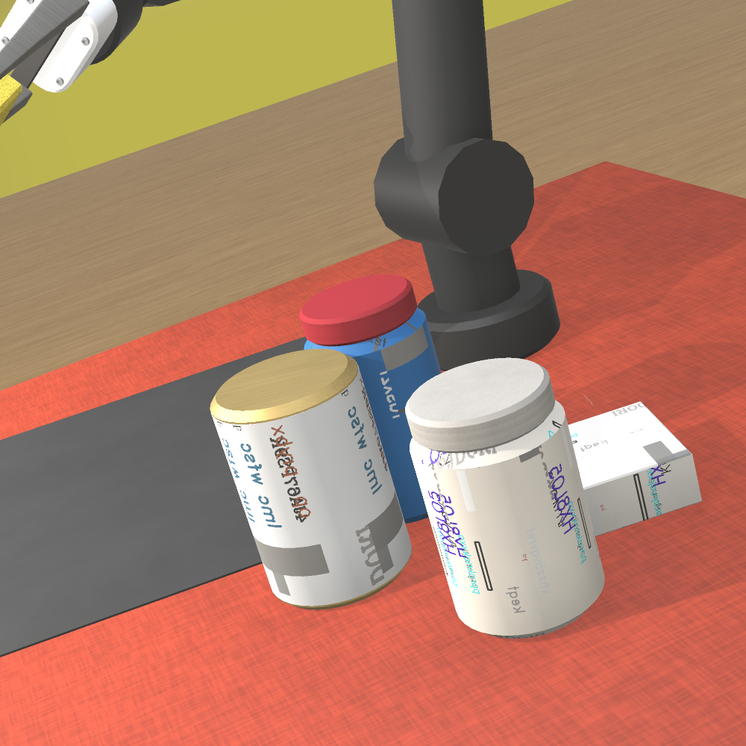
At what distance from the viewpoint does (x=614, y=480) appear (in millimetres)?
679

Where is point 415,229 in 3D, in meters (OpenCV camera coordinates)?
(0.027, -0.091, 0.899)

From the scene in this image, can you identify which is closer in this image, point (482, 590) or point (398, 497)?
point (482, 590)

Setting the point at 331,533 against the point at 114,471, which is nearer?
the point at 331,533

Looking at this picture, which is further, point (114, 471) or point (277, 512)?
point (114, 471)

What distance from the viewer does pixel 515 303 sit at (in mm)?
904

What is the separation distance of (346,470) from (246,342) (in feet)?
1.42

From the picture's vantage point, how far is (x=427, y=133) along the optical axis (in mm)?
875

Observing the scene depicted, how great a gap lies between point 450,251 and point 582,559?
1.061ft

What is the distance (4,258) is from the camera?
4.27 m

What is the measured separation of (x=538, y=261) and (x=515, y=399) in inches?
19.67

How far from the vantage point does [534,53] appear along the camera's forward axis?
4.96m

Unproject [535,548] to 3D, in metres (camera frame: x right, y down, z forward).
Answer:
(0.069, 0.074, 0.603)

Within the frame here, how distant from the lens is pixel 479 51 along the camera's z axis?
0.87m

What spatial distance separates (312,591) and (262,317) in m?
0.47

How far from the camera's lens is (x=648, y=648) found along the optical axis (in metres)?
0.59

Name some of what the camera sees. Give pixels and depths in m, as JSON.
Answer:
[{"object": "can", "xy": [312, 477], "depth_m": 0.662}]

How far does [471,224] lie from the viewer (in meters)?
0.87
